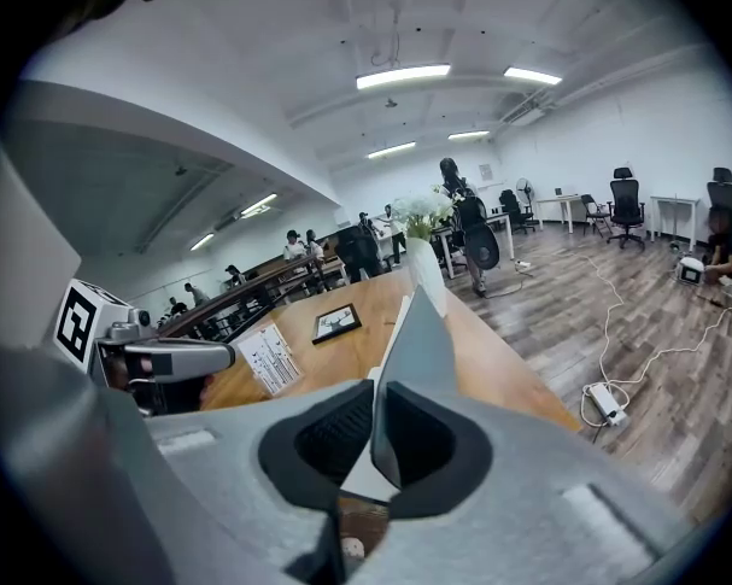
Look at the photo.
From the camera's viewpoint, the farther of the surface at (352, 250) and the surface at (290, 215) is the surface at (290, 215).
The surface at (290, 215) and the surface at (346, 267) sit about 4.0 meters from each other.
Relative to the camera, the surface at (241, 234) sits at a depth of 5.1 meters.
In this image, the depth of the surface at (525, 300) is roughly 1.4 meters.
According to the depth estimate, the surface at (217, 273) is 5.3 meters from the camera.
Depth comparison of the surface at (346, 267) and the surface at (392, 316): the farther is the surface at (346, 267).
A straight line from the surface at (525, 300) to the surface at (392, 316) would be 1.7 meters long.
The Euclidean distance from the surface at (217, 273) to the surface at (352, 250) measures 5.9 meters.
